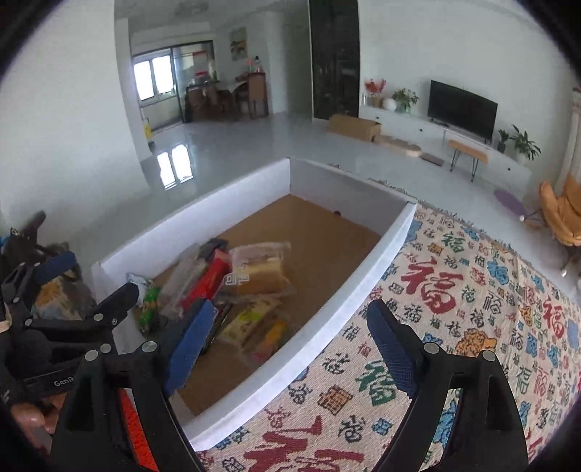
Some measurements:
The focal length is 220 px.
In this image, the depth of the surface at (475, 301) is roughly 11.7 inches.
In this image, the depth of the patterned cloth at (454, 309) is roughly 11.7 inches.
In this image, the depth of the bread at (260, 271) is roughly 11.4 inches.
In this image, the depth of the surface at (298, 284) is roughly 13.6 inches.
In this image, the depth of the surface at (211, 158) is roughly 90.6 inches.
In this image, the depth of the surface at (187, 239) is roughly 15.4 inches.
